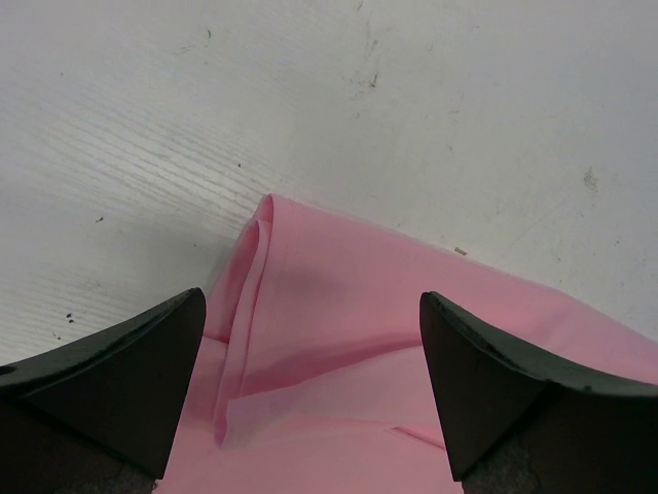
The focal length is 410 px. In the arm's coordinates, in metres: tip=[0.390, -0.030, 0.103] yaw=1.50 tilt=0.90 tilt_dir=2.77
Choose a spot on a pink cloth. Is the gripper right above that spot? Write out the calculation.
Pink cloth: at (309, 396)
Where the gripper would land: (267, 275)
Error right in the image ≈ 0.022 m
Error up in the image ≈ -0.068 m
Image right, in the arm's axes = (cos(yaw), sin(yaw)) = (cos(1.50), sin(1.50)) = (0.071, 0.997)
Image up, in the arm's axes = (-sin(yaw), cos(yaw)) = (-0.997, 0.071)
Move = error right × image right + error up × image up = 0.022 × (0.071, 0.997) + (-0.068) × (-0.997, 0.071) = (0.069, 0.017) m
Target = tip + move = (0.390, -0.030) + (0.069, 0.017) = (0.459, -0.013) m
Distance to move = √(0.069² + 0.017²) = 0.071 m
Lined up (within 0.02 m)? 0.071 ≥ 0.02, so no
